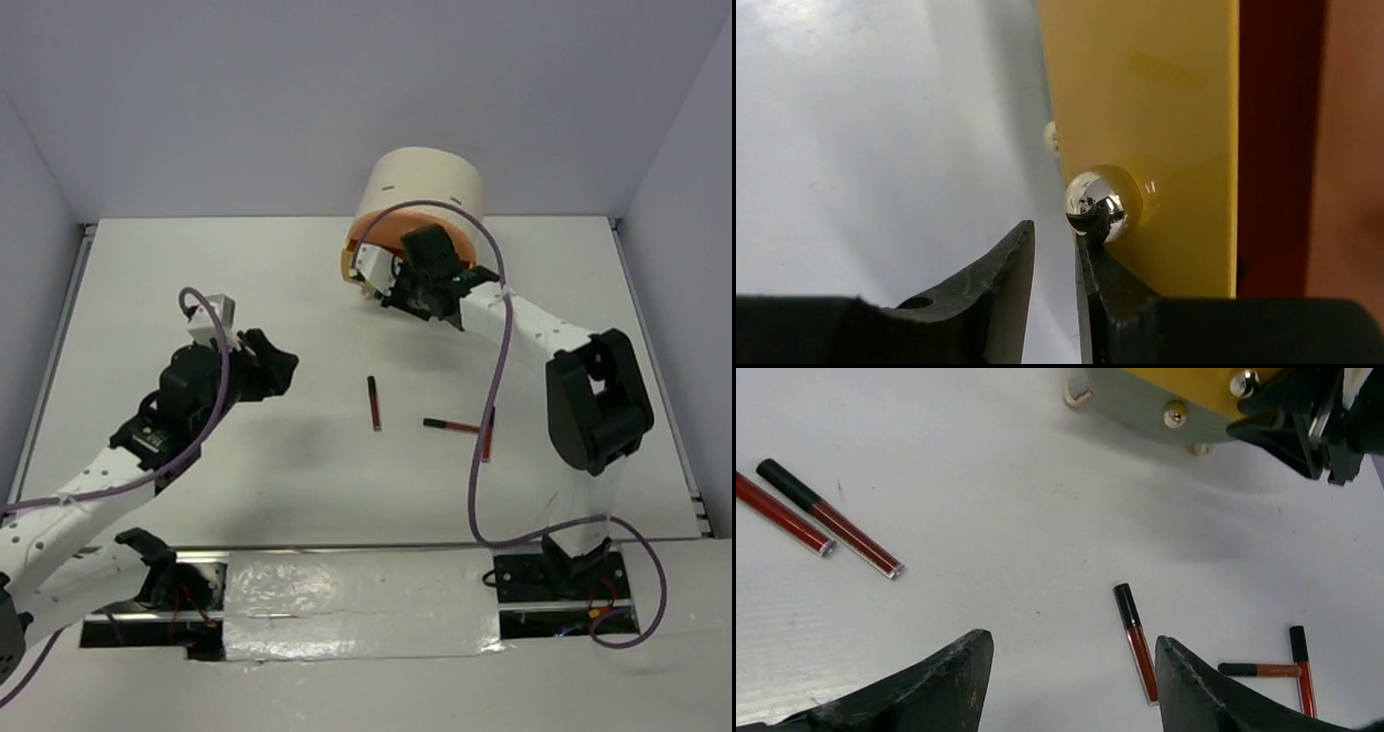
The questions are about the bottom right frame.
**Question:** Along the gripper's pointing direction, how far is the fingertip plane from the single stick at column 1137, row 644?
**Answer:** About 115 millimeters, forward only.

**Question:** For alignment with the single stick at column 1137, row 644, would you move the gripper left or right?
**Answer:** Hmm, right.

